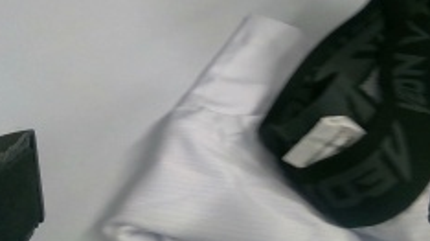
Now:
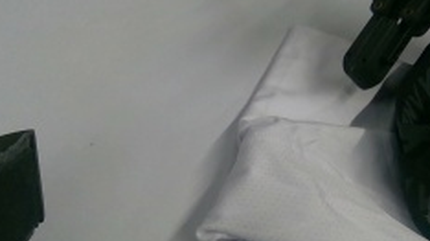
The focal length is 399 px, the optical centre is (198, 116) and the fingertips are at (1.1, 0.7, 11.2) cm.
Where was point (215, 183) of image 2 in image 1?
[137, 172]
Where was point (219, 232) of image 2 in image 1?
[128, 225]
